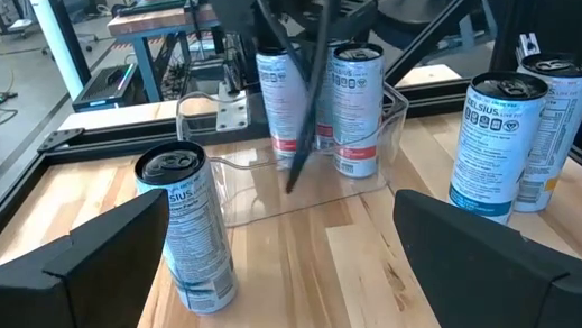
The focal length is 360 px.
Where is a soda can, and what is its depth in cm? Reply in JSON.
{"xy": [569, 73], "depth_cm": 30.7}
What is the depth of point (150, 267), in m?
0.092
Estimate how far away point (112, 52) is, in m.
3.395
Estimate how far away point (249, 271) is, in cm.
36.7
